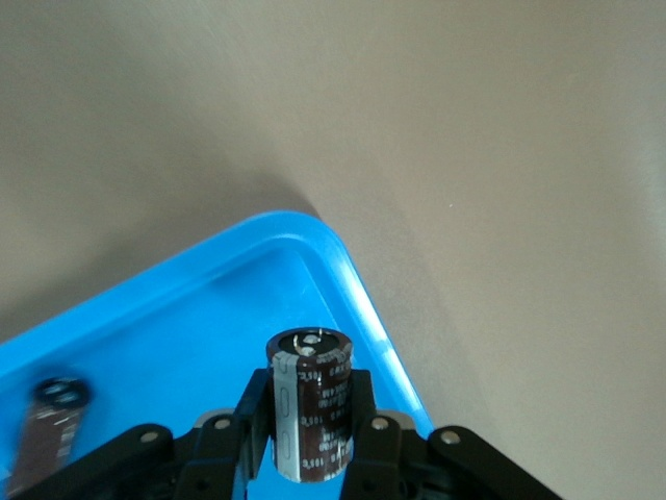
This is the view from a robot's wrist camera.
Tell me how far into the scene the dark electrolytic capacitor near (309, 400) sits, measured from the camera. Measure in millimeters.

127

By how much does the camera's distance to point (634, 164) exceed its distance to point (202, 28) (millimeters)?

55

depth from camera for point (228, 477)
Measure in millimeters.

88

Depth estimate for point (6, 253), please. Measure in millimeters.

211

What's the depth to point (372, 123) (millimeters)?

226

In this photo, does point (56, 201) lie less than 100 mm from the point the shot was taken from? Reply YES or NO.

NO.

